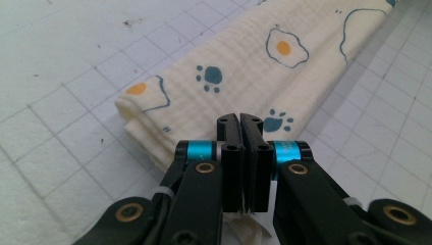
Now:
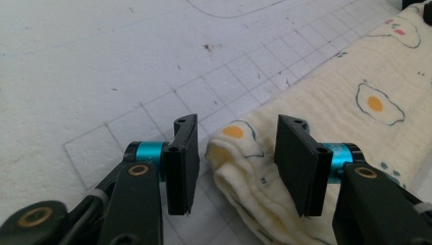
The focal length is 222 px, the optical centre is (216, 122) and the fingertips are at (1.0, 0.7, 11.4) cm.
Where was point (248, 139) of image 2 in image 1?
[150, 92]
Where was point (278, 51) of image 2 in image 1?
[200, 14]
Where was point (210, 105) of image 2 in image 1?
[130, 74]
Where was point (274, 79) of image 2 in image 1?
[195, 40]
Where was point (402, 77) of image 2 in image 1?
[319, 17]
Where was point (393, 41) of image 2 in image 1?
out of view
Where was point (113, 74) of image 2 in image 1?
[34, 62]
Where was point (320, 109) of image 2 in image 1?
[231, 56]
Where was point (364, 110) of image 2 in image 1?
[272, 56]
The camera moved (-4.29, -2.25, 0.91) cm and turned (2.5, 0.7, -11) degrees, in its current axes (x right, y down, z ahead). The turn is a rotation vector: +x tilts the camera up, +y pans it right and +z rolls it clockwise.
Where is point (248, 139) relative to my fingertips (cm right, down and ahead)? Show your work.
Match in image 1: (150, 92)
Lens distortion: small
Without the rotation = (150, 92) rotated by (-2.5, -0.7, 11) degrees = (153, 89)
Shift in x = 153 − 248 = -95 px
Pixels from centre = 153 − 216 = -63 px
Depth = (focal length × move right − pixels from centre × move ahead) / shift = (222 × (-4.29) − (-63) × 0.91) / (-95) = (-952.38 − (-57.33)) / (-95) = -895.05 / (-95) = 9.4 cm
Right of the camera = (x − centre x) × depth / focal length = (248 − 216) × 9.4 / 222 = 1.4 cm
Down from the camera = (y − centre y) × depth / focal length = (139 − 122) × 9.4 / 222 = 0.7 cm
Offset = (right, down, depth) − fingertips = (1.4, 0.7, 9.4) − (1.0, 0.7, 11.4) = (0.4, 0.0, -2.0) cm
Would the fingertips close on that exact spot? yes
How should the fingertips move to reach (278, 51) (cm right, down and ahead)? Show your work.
Match in image 1: (200, 14)
Lens distortion: small
Without the rotation = (200, 14) rotated by (-2.5, -0.7, 11) degrees = (217, 24)
Shift in x = 217 − 278 = -61 px
Pixels from centre = 217 − 216 = 1 px
Depth = (focal length × move right − pixels from centre × move ahead) / shift = (222 × (-4.29) − 1 × 0.91) / (-61) = (-952.38 − 0.91) / (-61) = -953.29 / (-61) = 15.6 cm
Right of the camera = (x − centre x) × depth / focal length = (278 − 216) × 15.6 / 222 = 4.4 cm
Down from the camera = (y − centre y) × depth / focal length = (51 − 122) × 15.6 / 222 = -5.0 cm
Offset = (right, down, depth) − fingertips = (4.4, -5.0, 15.6) − (1.0, 0.7, 11.4) = (3.4, -5.7, 4.2) cm
Would the fingertips close on that exact spot? no
